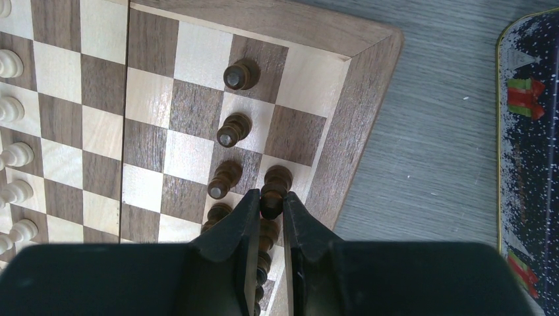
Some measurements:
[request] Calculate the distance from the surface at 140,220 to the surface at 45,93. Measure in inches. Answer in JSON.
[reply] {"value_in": 3.9}
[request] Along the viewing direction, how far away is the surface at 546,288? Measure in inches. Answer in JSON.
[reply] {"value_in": 6.1}
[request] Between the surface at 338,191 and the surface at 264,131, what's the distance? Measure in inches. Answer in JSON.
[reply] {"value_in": 2.3}
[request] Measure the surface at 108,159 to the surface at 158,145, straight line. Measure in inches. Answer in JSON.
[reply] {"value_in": 1.5}
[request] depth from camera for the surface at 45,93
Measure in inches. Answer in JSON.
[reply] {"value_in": 6.9}
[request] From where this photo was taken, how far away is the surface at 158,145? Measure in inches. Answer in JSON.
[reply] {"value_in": 7.0}
